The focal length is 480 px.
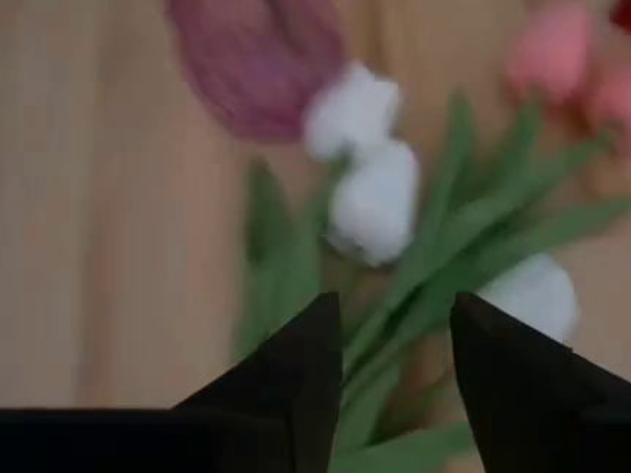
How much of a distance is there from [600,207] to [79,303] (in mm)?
220

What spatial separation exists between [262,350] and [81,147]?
0.187m

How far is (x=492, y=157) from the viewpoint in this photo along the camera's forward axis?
0.196m

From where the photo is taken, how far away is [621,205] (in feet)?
0.598

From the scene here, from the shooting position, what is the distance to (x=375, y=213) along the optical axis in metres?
0.178

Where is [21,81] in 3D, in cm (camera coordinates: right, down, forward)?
(-14.0, -7.4, 23.7)

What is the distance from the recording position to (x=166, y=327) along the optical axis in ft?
0.658

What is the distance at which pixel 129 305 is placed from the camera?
8.05 inches

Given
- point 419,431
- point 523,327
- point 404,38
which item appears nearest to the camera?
point 523,327

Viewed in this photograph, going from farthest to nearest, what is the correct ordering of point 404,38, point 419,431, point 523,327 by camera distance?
point 404,38
point 419,431
point 523,327

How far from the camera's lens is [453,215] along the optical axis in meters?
0.188

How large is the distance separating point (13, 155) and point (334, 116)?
0.493 ft

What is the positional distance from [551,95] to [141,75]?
187 mm

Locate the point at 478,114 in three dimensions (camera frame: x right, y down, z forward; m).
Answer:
(0.071, -0.053, 0.200)

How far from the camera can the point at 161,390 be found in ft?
0.642

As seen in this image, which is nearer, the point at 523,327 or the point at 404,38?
the point at 523,327

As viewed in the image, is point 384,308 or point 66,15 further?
point 66,15

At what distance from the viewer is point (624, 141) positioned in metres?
0.189

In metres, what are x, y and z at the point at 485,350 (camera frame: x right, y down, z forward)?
(0.030, 0.020, 0.081)

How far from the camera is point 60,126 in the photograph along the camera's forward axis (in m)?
0.228

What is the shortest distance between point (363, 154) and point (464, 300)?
0.108 metres

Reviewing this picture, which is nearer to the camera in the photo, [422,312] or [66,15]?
[422,312]

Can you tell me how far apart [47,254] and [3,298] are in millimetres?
25
